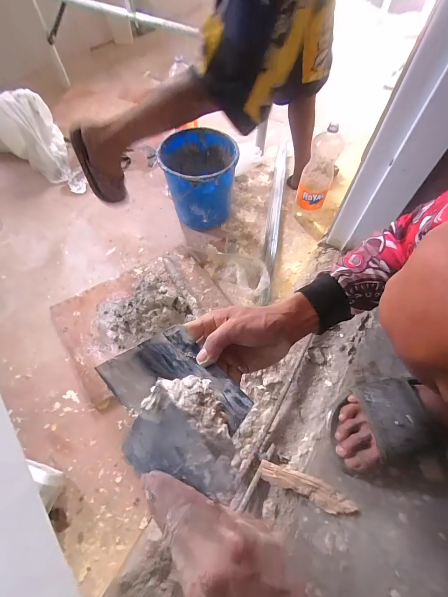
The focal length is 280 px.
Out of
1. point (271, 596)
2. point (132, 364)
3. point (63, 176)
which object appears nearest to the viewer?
point (271, 596)

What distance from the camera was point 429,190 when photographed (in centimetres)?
47.1

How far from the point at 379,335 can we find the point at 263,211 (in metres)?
0.722

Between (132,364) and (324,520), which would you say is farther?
(324,520)

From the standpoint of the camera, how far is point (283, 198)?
3.661 feet

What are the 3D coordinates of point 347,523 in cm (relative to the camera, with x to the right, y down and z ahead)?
(18.2, 33.1, 41.3)

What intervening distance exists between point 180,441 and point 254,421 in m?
0.288

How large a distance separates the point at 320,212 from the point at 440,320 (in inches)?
39.70

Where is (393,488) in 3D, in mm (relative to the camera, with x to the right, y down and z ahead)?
(262, 294, 433)

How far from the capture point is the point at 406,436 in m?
0.412

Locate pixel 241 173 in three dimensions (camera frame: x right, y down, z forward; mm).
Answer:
(73, -519, 1166)

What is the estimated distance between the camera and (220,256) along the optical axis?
3.211ft

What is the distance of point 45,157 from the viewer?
1.187 metres

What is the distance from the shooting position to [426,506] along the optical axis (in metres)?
0.419

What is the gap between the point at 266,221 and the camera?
1070 mm

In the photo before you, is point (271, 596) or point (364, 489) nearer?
point (271, 596)

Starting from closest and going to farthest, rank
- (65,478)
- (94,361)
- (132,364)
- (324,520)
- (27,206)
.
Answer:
(132,364) < (324,520) < (65,478) < (94,361) < (27,206)

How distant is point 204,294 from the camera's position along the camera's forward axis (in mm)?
902

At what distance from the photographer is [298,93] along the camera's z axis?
0.838 m

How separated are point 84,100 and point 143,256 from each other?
949 mm

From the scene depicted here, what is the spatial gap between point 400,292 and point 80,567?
83.0 centimetres

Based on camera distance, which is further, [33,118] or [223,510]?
[33,118]

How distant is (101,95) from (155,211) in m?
0.916
